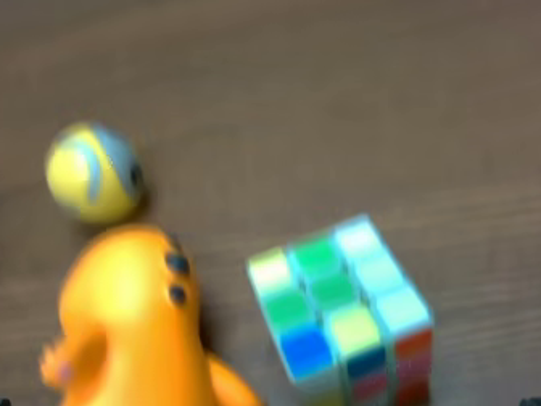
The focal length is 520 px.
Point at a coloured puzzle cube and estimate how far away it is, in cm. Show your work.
Location: (348, 316)
Endpoints: (279, 352), (420, 297)
Span in pixels = √((420 - 279)² + (352 - 297)²) = 151 px
True span ≈ 5.5 cm
Distance from the camera = focal length × true span / span in pixels = 520 × 5.5 / 151 = 18.9 cm
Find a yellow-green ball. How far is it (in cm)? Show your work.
Location: (94, 174)
Endpoints: (52, 146), (138, 204)
Span in pixels = √((138 - 52)² + (204 - 146)²) = 104 px
True span ≈ 6.1 cm
Distance from the camera = focal length × true span / span in pixels = 520 × 6.1 / 104 = 30.5 cm
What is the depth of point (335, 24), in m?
0.454
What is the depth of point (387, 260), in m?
0.206
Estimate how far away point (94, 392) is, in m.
0.185
